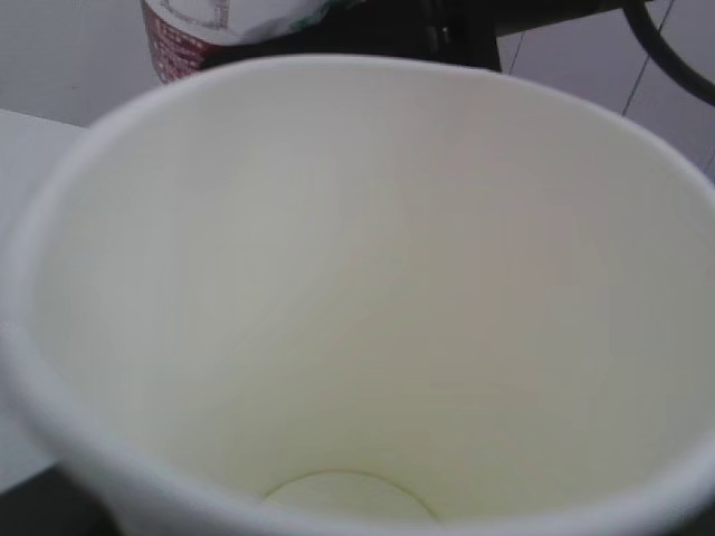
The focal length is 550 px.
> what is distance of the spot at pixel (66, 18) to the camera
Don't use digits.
sixty-seven centimetres
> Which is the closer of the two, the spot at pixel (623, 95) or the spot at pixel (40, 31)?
the spot at pixel (40, 31)
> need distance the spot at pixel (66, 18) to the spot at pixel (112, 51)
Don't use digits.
seven centimetres
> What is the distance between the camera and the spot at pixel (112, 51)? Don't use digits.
seventy-two centimetres
